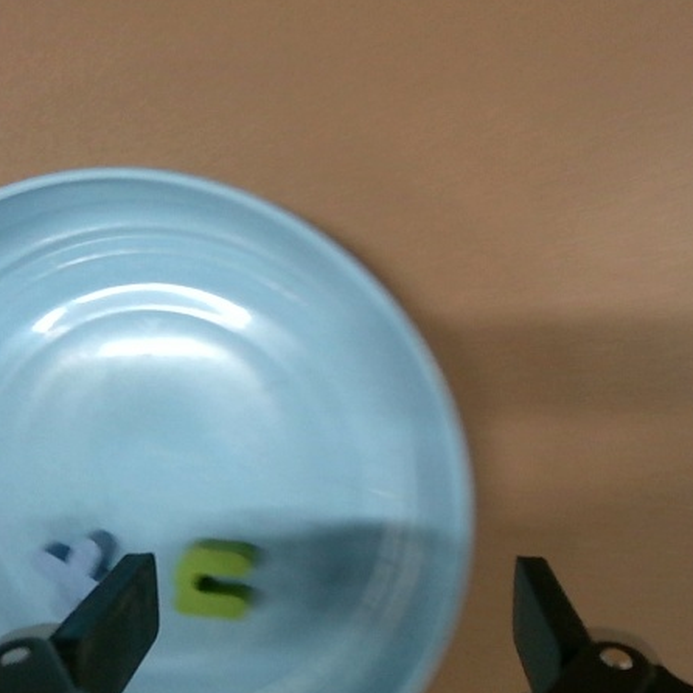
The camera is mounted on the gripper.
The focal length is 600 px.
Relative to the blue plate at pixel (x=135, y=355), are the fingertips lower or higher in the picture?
lower

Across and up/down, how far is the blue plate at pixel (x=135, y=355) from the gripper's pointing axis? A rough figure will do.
left: 0.07 m, up: 0.06 m

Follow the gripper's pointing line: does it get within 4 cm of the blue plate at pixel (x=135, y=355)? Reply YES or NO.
NO

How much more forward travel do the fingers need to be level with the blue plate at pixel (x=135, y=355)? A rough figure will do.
0.04 m

